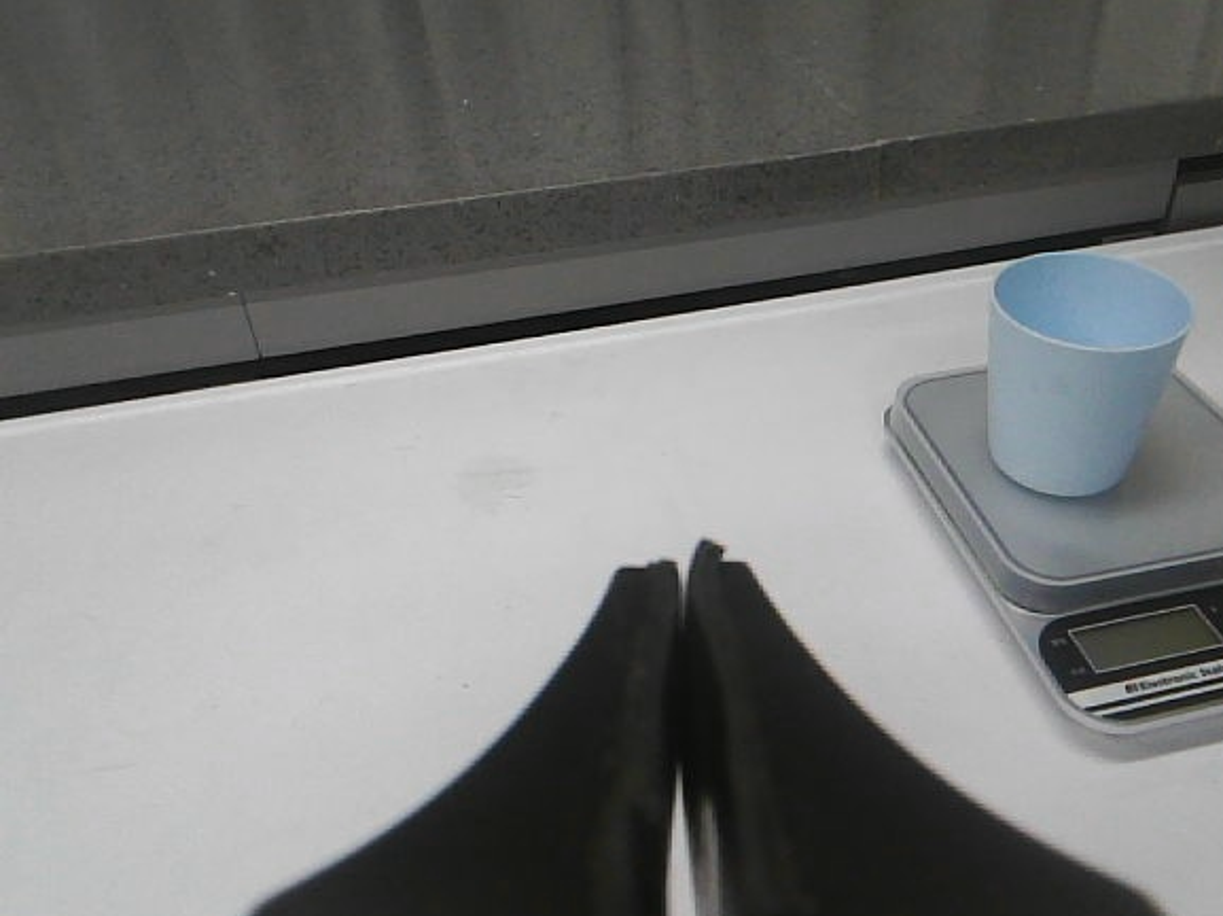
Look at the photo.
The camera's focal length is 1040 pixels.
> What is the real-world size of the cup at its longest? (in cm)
10.1cm.
